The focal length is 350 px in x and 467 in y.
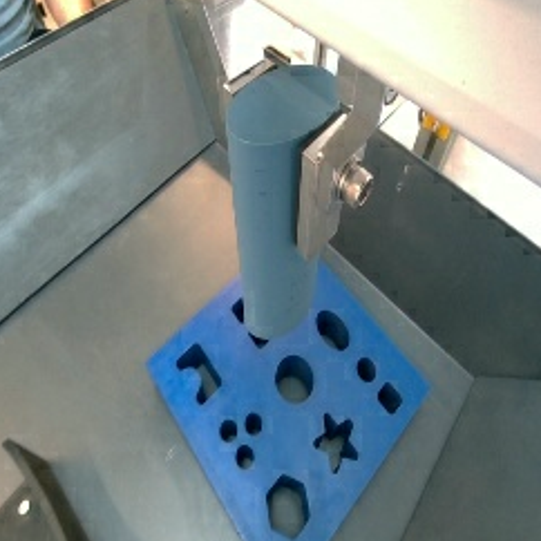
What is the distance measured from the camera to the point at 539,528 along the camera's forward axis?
300 mm

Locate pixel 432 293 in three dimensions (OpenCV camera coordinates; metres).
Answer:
(0.207, 0.022, 0.445)

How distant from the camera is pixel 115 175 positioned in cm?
53.0

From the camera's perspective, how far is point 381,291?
1.629 ft

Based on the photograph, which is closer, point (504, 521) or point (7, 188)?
point (504, 521)

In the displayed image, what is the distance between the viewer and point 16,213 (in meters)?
0.465

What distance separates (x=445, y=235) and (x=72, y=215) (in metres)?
0.503

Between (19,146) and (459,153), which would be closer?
(19,146)

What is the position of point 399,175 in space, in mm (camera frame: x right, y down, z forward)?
(156, -87, 425)

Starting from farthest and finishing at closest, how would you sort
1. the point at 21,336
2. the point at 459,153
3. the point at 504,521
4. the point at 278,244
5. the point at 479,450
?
the point at 459,153 → the point at 21,336 → the point at 479,450 → the point at 504,521 → the point at 278,244

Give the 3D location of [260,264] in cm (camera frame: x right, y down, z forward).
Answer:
(-0.4, -0.2, 14.7)

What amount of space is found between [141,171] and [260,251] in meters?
0.470

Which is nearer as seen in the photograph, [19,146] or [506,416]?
[506,416]

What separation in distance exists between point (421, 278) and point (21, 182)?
542mm

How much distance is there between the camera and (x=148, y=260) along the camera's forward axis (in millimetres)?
509

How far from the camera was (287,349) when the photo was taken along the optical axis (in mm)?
402

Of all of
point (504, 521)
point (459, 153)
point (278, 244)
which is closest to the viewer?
point (278, 244)

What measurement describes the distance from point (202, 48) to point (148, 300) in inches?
12.00

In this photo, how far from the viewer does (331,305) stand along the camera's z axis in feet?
1.408

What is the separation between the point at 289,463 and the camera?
0.350 metres

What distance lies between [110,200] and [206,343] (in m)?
0.256

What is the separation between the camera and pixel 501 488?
337 millimetres

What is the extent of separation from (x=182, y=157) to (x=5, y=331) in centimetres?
31.7
